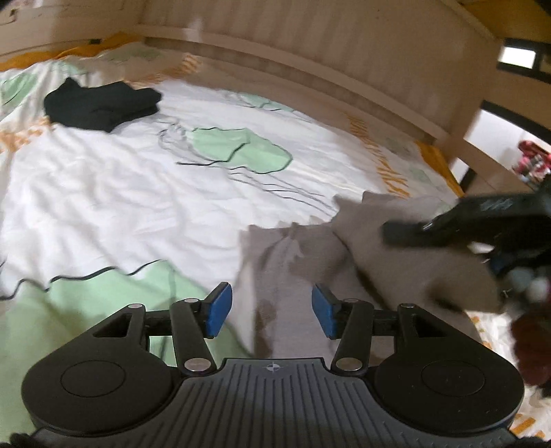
[request] Tell me the distance from the viewpoint to point 471,106. [centimetres]
[reply] 92.3
[request] depth from camera for point 354,158
[centimetres]
[reply] 69.1
[request] Which is closer to the camera if you compare point 404,137 and point 153,165?
[reply] point 153,165
[request] Distance from camera: which is greater, point 106,227 or point 222,64?
[reply] point 222,64
